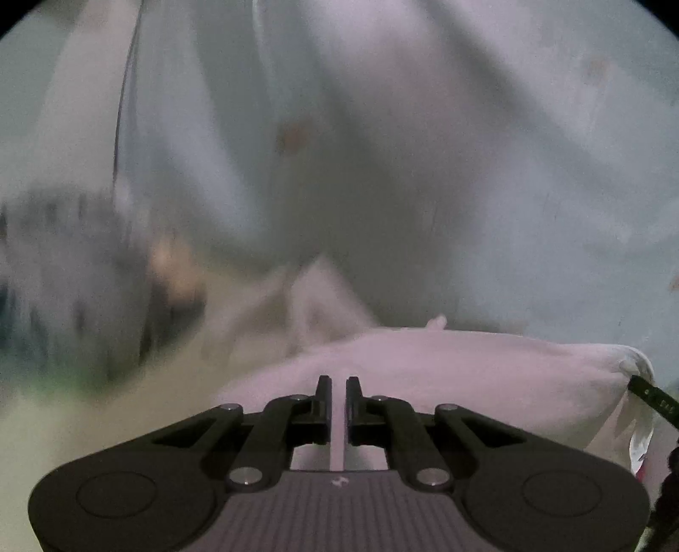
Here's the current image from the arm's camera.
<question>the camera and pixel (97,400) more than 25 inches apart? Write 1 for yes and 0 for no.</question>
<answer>0</answer>
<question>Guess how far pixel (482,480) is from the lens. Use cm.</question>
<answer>Depth: 5.3 centimeters.</answer>
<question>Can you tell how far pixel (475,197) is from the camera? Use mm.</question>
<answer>Close to 411 millimeters.</answer>
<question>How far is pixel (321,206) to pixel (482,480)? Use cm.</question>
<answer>Estimated: 47.4 centimeters.</answer>
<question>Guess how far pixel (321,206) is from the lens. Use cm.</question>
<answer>48.3 centimeters from the camera.</answer>
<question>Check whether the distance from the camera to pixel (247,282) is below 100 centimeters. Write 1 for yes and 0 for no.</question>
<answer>1</answer>
